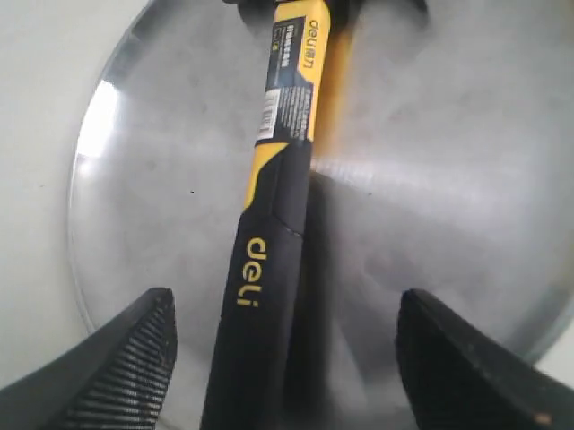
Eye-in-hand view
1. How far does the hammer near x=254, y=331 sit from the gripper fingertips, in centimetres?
Roughly 4.6 cm.
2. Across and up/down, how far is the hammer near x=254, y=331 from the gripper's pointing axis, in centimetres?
Left by 1.3 cm, then down by 2.9 cm.
